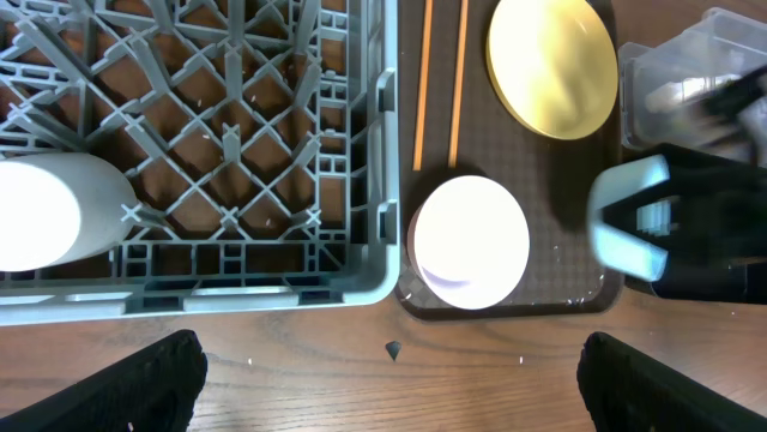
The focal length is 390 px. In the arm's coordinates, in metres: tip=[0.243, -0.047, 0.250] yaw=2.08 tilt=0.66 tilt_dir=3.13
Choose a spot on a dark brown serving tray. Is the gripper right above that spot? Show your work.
Dark brown serving tray: at (547, 169)
Spot straight below the gripper: (291, 294)
Gap right in the image: about 0.294 m
Gap up in the image: about 0.126 m
Image right, in the arm's axes = (cos(yaw), sin(yaw)) = (cos(2.08), sin(2.08)) = (-0.487, 0.873)
Image up, in the arm's axes = (-sin(yaw), cos(yaw)) = (-0.873, -0.487)
Move = gap right * image right + gap up * image up = 0.294 * (-0.487, 0.873) + 0.126 * (-0.873, -0.487) = (-0.253, 0.195) m
Goal = tip + move = (0.243, -0.047) + (-0.253, 0.195) = (-0.010, 0.148) m
Distance to move = sqrt((-0.253)^2 + 0.195^2) = 0.319 m
Lined up (within 0.02 m)? 0.319 >= 0.02, so no
